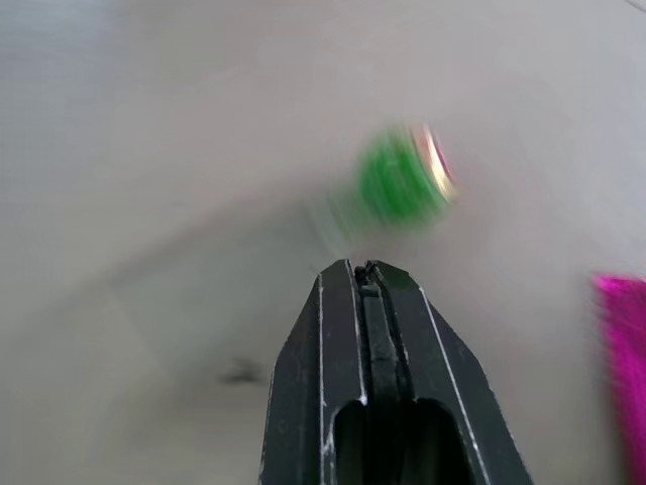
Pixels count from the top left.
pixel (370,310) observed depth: 7.0 cm
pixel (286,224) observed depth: 12.0 cm
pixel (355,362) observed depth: 5.9 cm
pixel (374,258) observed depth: 11.3 cm
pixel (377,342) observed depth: 6.4 cm
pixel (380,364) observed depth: 6.0 cm
